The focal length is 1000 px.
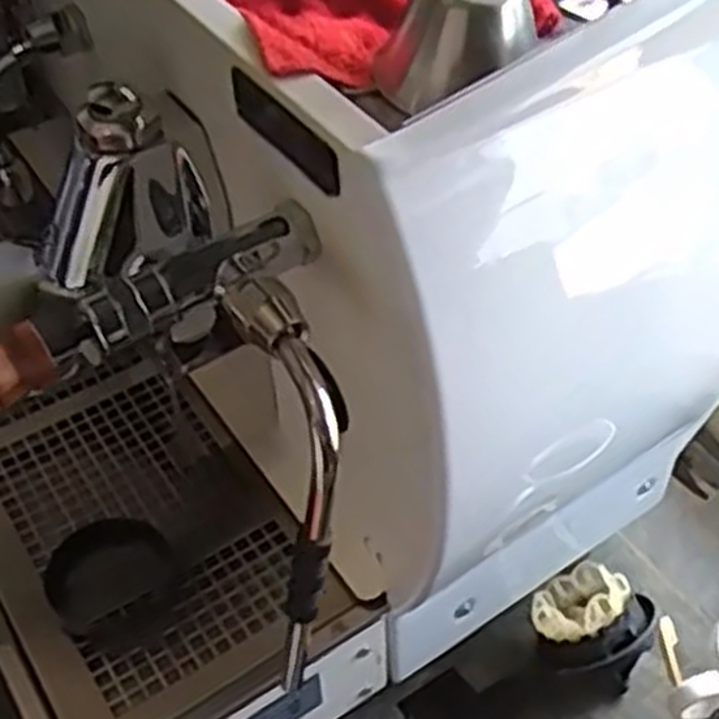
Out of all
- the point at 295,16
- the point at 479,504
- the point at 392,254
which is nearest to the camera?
the point at 392,254

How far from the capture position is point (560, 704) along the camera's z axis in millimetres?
674

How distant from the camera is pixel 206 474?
629 mm

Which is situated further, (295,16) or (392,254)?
(295,16)

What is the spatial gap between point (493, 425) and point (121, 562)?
231mm

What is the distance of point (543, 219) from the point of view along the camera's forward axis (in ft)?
1.578

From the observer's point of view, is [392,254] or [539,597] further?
[539,597]

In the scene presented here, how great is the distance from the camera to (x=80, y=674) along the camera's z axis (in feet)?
1.783

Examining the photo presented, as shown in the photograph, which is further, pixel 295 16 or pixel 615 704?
pixel 615 704

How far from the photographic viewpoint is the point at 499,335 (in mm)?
494

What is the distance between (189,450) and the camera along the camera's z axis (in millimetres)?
648

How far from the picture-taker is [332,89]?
406 millimetres

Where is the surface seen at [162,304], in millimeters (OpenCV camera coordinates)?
(-79, -22, 405)

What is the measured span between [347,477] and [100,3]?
0.977 feet

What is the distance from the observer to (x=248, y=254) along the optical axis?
0.417m

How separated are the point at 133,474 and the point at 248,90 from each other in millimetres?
307

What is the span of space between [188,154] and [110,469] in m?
0.246

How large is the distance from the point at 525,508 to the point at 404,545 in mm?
69

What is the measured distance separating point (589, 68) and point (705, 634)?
0.499m

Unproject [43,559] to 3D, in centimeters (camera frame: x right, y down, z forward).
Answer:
(-18.1, 11.5, 58.4)

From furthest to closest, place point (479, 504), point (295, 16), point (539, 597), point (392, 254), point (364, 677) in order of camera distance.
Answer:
point (539, 597) → point (364, 677) → point (479, 504) → point (295, 16) → point (392, 254)

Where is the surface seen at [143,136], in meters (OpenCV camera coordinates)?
(-0.100, -0.104, 0.466)

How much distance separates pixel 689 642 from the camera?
73.6 cm
